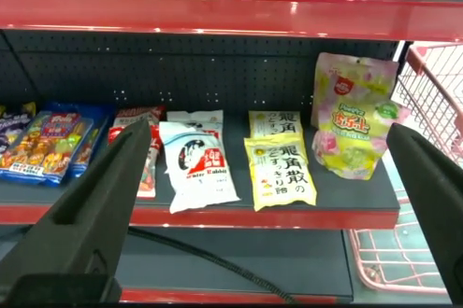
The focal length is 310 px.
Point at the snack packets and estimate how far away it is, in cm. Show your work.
Pixel: (282, 162)
Opposite edges: (251, 175), (306, 167)
Apparent span = sqrt((306 - 251)^2 + (175 - 167)^2) = 56 px
Actual span ≈ 11.5 cm
Distance from the camera = focal length * actual span / apparent span = 310 * 11.5 / 56 = 63.7 cm
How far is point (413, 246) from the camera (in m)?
0.998
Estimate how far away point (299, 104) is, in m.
0.757
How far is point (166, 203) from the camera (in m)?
0.600
